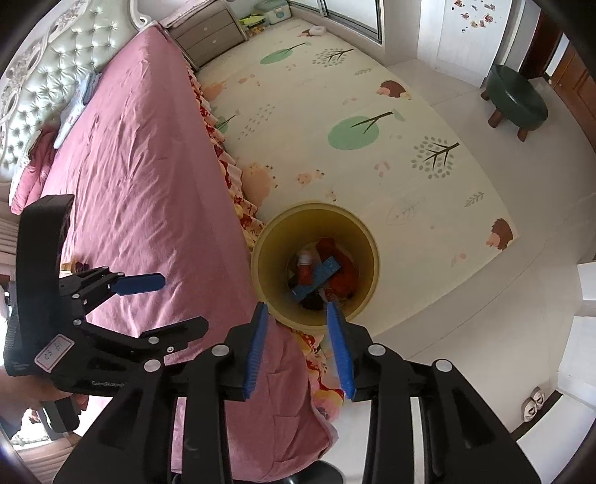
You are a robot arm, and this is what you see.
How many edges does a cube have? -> Twelve edges
Find which of the point near (317, 277) and the spot at (172, 299) lies farther from the camera. -> The point near (317, 277).
In this picture, how far from the camera is the patterned play mat near (335, 93)? (in mm) No need to be exact. Don't use digits. -> Eight hundred thirty-four millimetres.
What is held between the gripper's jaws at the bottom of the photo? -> Nothing; the jaws are open and empty
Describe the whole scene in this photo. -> A gripper with blue-tipped jaws is held over a bedroom floor, above a round yellowish bin with a few red, blue and dark items inside. A bed with a pink cover and a tufted headboard is on the left, next to a pale mat printed with trees and hedgehogs. A dark green stool stands on the tiled floor at the upper right.
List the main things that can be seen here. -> There is a bed with a pink cover, a patterned mat, a round bin with items in it, a green stool, a drawer cabinet, a pair of shoes and a black gripper with blue tips.
Tell me the distance from the viewpoint to the pink cover near (149, 168). (in mm) No need to be exact. Don't use digits. -> Three hundred fifty millimetres.
ok so the yellow trash bin near (268, 268) and the spot at (419, 246), which one is further away from the camera in this shot -> The spot at (419, 246).
